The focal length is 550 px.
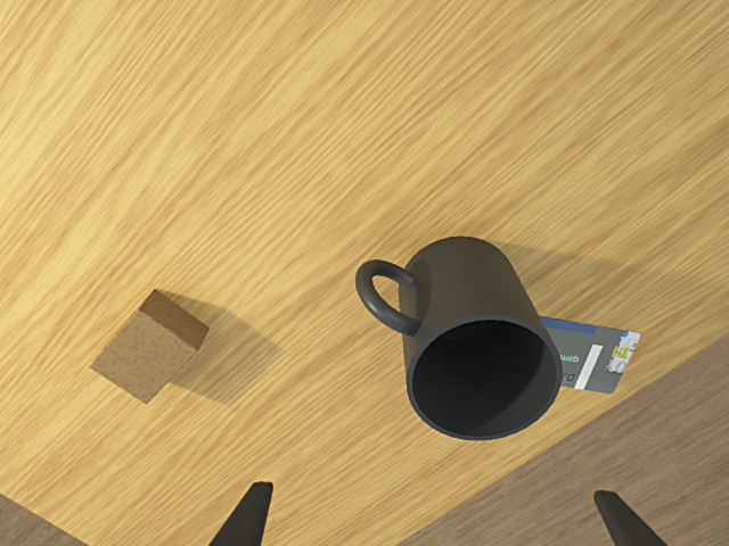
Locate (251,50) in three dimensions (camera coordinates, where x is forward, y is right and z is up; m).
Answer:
(0.310, -0.064, 0.125)

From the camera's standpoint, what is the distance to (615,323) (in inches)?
15.14

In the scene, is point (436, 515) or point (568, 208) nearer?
point (568, 208)

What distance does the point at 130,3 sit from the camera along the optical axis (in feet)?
0.987

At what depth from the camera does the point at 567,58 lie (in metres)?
0.310

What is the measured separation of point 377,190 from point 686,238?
201 mm

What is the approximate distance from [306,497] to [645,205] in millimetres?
340

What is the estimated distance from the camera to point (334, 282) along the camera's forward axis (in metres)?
0.373

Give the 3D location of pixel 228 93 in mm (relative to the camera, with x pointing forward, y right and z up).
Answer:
(321, -79, 104)

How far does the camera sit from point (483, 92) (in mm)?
319

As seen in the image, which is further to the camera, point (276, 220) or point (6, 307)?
point (6, 307)

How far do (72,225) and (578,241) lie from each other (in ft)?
1.072

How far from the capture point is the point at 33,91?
32.2cm

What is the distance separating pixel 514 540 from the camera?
4.911ft

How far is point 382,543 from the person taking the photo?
19.05 inches

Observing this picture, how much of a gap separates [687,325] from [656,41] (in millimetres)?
193

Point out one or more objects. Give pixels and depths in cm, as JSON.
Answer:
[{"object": "mug", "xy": [469, 358], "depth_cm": 36.5}, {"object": "card", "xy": [591, 353], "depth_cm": 39.4}, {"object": "box", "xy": [150, 347], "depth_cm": 36.3}]

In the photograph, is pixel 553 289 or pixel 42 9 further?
pixel 553 289
